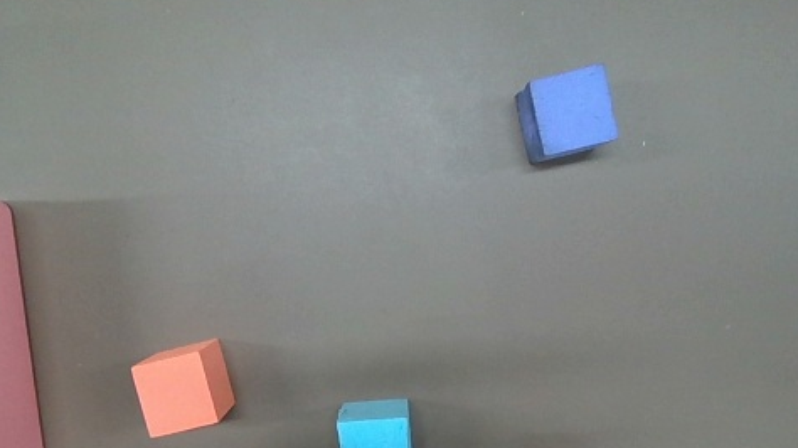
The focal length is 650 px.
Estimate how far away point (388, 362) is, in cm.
58.8
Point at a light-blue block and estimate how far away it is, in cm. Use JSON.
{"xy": [372, 428], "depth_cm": 52.8}
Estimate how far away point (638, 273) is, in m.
0.572
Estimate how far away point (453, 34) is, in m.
0.550
